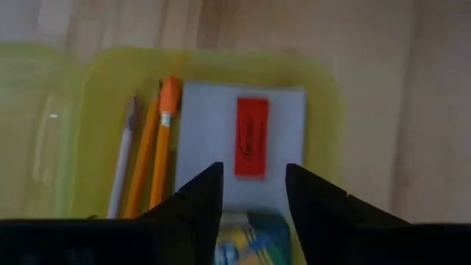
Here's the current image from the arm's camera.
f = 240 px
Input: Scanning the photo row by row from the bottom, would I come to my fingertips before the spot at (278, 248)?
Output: No
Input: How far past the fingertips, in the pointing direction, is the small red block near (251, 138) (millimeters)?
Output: 38 mm
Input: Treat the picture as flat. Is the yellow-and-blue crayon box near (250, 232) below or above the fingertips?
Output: Below
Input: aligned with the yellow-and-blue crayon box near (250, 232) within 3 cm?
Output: No
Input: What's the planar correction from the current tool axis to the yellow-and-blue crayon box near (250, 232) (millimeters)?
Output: 3 mm left; 40 mm down
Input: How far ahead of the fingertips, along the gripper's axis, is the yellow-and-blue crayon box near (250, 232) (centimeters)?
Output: 0.9 cm
